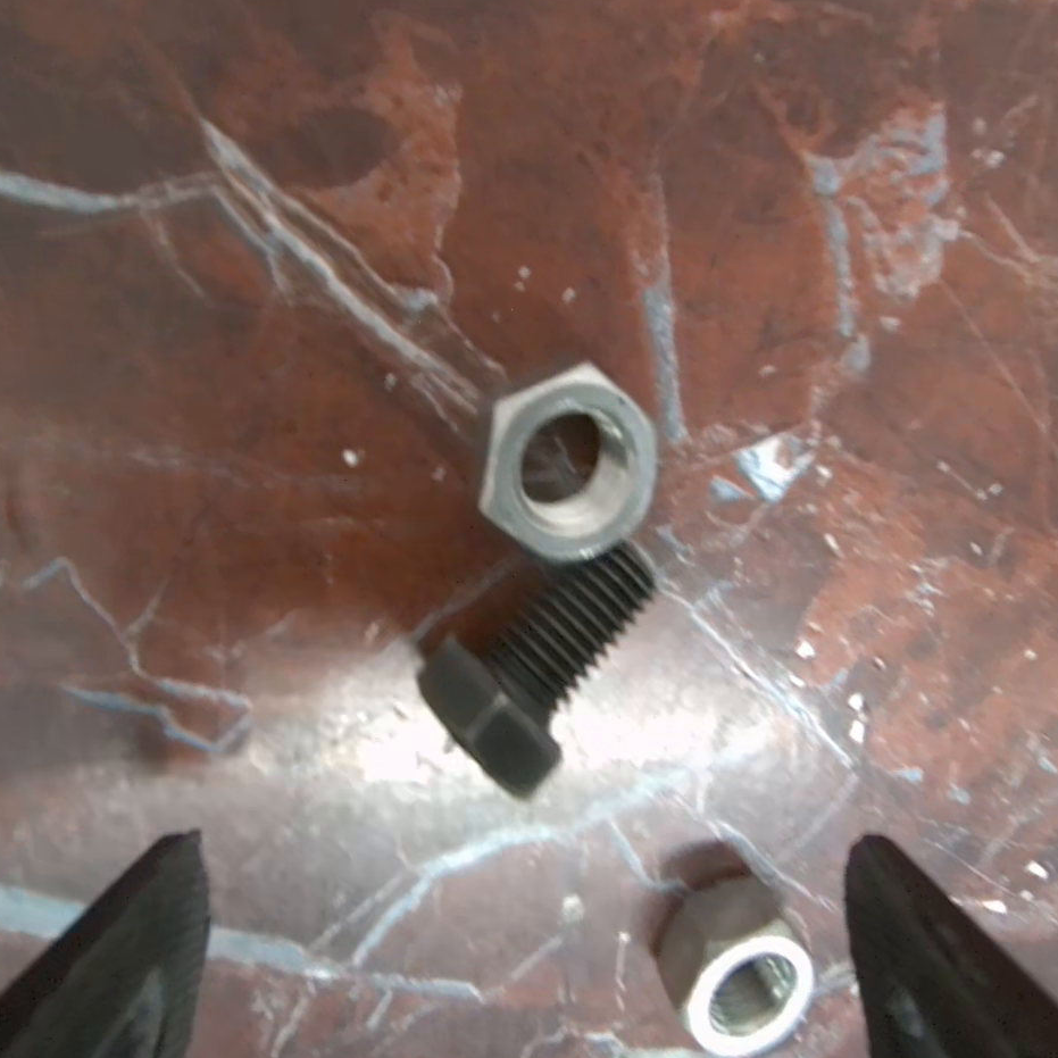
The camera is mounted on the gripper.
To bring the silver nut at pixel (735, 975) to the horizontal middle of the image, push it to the left.
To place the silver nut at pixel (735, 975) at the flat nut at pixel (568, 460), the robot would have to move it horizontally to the left in the image.
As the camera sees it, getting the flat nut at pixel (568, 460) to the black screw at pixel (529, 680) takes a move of 0.6 centimetres left, 2.8 centimetres down and 1.1 centimetres back.
